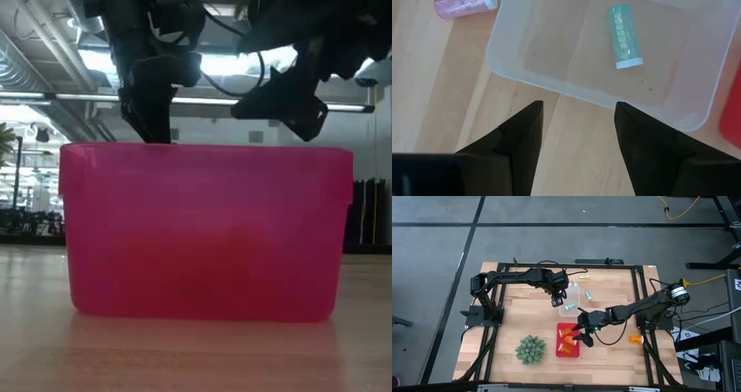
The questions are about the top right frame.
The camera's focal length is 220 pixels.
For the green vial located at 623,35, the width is 0.023 metres.
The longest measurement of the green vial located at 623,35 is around 0.064 metres.
